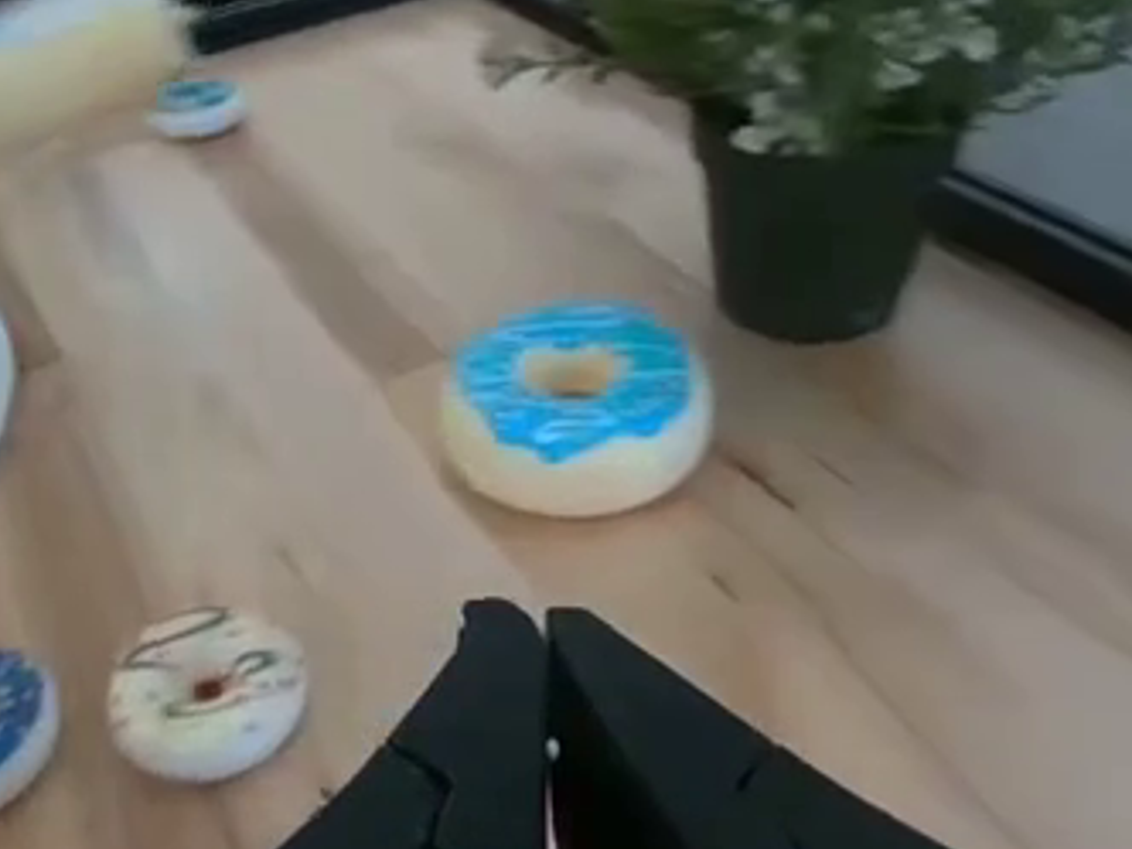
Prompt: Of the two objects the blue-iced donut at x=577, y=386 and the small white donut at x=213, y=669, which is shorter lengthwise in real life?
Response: The small white donut.

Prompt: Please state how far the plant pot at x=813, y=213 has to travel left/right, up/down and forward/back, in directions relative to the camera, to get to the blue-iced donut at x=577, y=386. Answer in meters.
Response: 0.073 meters left, then 0.054 meters down, then 0.003 meters back.

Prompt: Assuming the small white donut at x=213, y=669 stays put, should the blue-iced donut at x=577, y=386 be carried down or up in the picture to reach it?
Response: Down.

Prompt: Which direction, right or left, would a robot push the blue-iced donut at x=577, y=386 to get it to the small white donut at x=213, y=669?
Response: Left.

